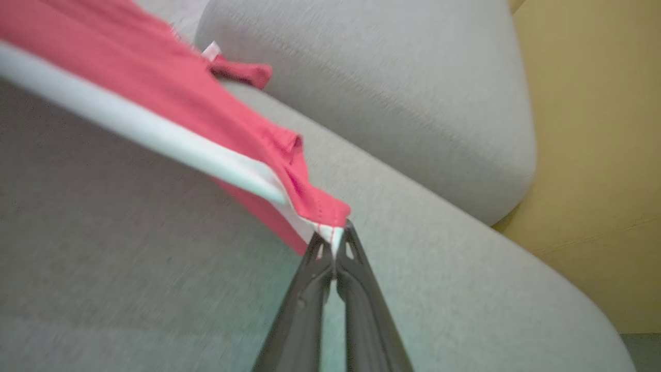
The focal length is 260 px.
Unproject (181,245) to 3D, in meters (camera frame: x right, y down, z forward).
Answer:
(-0.077, 0.020, 0.130)

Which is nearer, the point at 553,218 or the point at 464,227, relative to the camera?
the point at 464,227

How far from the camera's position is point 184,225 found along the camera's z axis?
5.31 inches

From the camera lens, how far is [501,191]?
1.242ft

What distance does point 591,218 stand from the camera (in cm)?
33.4

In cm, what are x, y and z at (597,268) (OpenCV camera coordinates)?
(37.1, 8.7, 33.7)

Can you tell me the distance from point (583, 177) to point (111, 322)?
543 millimetres

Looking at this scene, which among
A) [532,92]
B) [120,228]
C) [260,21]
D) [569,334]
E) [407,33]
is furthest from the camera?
[532,92]

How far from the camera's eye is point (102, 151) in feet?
0.448

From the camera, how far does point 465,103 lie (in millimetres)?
359

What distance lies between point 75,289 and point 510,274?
0.300 meters

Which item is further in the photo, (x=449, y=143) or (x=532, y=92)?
(x=532, y=92)

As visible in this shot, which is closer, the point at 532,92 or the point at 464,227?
the point at 464,227

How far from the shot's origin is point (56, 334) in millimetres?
96

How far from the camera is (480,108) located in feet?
1.208

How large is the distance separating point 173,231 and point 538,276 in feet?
1.043

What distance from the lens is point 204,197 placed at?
5.76 inches

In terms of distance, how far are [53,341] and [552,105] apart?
74.1 cm

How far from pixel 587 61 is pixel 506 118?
0.293 meters

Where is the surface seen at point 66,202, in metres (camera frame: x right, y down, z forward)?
(-0.129, -0.002, 0.119)

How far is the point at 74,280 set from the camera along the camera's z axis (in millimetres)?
106

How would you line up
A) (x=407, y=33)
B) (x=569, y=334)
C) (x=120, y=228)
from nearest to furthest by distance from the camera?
(x=120, y=228) < (x=569, y=334) < (x=407, y=33)

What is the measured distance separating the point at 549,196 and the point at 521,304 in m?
0.283
